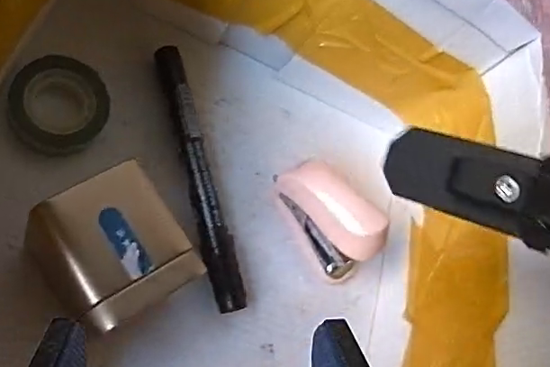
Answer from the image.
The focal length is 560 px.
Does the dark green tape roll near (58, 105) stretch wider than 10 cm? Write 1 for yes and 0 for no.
0
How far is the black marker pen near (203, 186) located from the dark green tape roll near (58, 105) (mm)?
76 mm
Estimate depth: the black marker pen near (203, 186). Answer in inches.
10.0 in
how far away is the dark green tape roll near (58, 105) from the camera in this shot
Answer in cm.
24.8 cm
